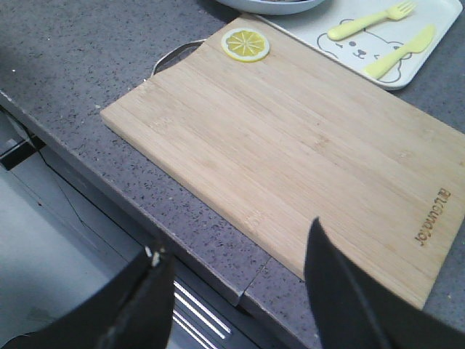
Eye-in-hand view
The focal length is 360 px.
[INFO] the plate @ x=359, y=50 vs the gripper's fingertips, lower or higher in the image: Higher.
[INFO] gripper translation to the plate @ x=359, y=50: Right by 16.1 cm, then up by 4.7 cm, then forward by 39.2 cm.
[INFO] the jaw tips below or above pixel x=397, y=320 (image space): Above.
